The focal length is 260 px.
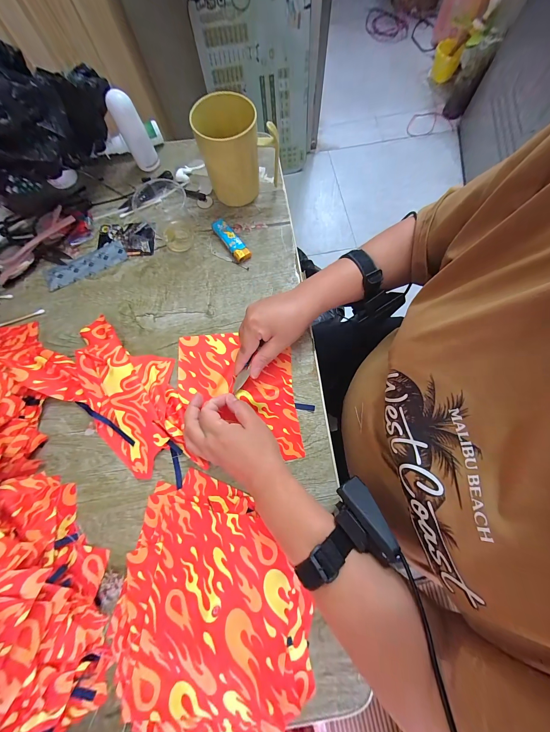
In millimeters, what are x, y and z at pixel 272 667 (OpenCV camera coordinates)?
(-2, 296, 271)

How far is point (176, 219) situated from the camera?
15.98 inches

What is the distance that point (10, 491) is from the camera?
31.3 centimetres

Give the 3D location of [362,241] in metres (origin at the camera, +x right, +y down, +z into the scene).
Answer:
(0.434, -0.623, 1.241)

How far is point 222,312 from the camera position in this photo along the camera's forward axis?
373mm

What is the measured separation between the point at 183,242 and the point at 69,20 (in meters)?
0.460

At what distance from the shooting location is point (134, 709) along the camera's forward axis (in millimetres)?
262

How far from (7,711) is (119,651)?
8.3 centimetres

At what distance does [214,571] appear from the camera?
0.291 m

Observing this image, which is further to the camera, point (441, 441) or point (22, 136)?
point (22, 136)

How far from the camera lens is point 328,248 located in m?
1.178

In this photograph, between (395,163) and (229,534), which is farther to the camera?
(395,163)

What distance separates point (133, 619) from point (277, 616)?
0.152 meters

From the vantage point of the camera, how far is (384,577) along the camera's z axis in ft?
0.757

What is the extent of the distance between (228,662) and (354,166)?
5.849 feet

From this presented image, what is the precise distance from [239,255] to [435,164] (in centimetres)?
152.8

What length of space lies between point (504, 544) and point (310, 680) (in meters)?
0.266

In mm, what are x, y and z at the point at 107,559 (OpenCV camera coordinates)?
(-191, 219, 313)

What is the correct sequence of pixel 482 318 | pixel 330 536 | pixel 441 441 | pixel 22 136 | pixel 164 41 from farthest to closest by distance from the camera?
pixel 164 41
pixel 22 136
pixel 330 536
pixel 441 441
pixel 482 318

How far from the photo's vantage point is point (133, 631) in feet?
0.943

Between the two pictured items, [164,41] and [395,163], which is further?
[395,163]

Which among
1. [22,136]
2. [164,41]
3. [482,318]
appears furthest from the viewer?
[164,41]

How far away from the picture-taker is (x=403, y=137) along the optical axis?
134.3cm
